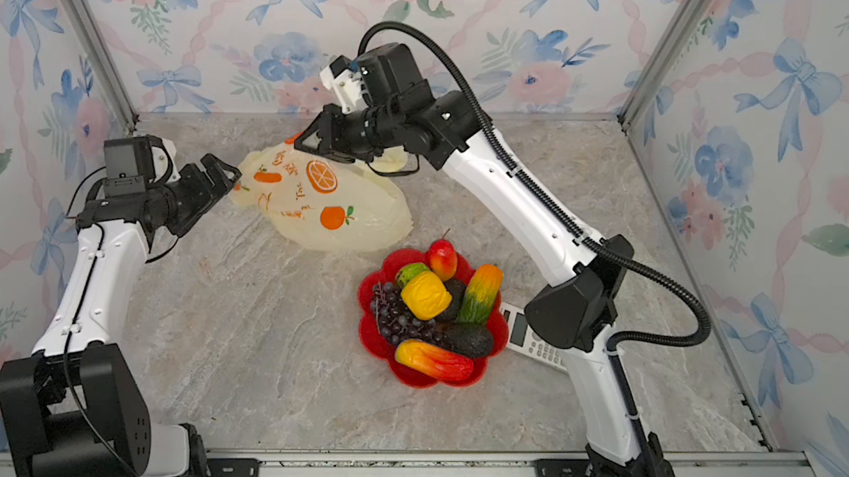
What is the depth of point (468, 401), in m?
0.839
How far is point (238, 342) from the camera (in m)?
0.897
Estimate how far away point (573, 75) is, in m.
1.212
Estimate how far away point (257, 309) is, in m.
0.936
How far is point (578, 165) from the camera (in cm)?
116.5
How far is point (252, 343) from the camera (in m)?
0.896
